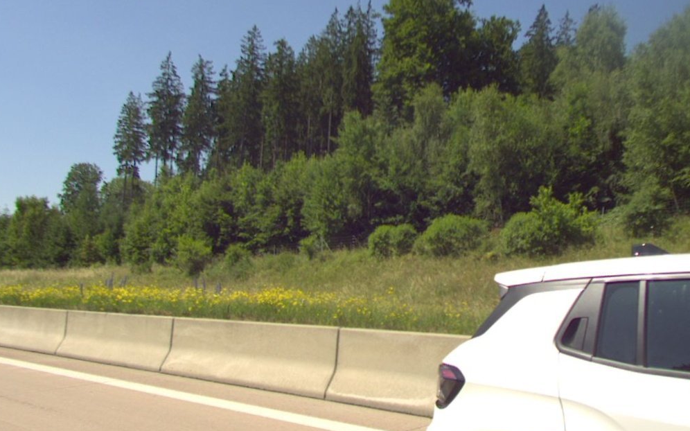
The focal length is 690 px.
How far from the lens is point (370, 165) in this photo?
52762 millimetres

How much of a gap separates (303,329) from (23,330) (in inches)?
319

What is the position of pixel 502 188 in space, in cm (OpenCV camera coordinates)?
(1015, -164, 4427)

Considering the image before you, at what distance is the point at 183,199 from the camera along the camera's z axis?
66.2 meters

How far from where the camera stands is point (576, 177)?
45.5 m

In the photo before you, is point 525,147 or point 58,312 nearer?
point 58,312

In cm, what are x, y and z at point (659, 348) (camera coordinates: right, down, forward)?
(149, 61, 318)

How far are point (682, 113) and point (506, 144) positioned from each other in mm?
10531

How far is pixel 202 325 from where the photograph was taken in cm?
991

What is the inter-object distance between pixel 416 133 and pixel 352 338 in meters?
48.2

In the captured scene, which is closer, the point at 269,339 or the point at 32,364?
the point at 269,339

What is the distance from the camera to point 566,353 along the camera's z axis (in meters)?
2.83

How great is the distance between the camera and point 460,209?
4840 cm

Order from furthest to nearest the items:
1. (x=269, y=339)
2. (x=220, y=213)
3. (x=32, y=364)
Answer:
(x=220, y=213)
(x=32, y=364)
(x=269, y=339)

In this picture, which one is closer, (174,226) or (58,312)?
(58,312)

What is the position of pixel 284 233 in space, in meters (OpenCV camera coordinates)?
(-4.91, 1.48, 56.42)

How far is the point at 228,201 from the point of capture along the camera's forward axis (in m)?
61.7

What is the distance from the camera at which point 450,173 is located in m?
48.2

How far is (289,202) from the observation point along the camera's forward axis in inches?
2317

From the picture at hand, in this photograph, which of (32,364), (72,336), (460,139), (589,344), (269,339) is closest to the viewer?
(589,344)

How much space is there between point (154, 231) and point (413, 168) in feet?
99.5

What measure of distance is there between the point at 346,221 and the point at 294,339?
4239cm

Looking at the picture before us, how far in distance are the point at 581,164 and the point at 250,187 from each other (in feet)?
96.2
